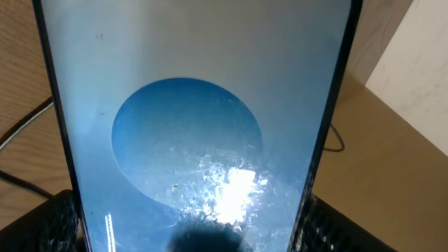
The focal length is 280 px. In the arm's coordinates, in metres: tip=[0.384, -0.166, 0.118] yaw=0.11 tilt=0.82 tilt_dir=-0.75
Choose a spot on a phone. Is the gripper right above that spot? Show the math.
Phone: pixel (190, 111)
Spot straight below the gripper: (190, 208)
Gap right in the picture ≈ 0.010 m
Gap up in the picture ≈ 0.037 m
Picture right, in the arm's axes = (cos(yaw), sin(yaw)) = (cos(0.11), sin(0.11)) = (0.994, 0.110)
Picture up, in the arm's axes = (-sin(yaw), cos(yaw)) = (-0.110, 0.994)
Move = gap right * picture right + gap up * picture up = 0.010 * (0.994, 0.110) + 0.037 * (-0.110, 0.994) = (0.006, 0.038) m
New position = tip + move = (0.384, -0.166) + (0.006, 0.038) = (0.390, -0.128) m
Distance to move = sqrt(0.006^2 + 0.038^2) = 0.038 m
Lined up (within 0.02 m)? 0.038 >= 0.02, so no
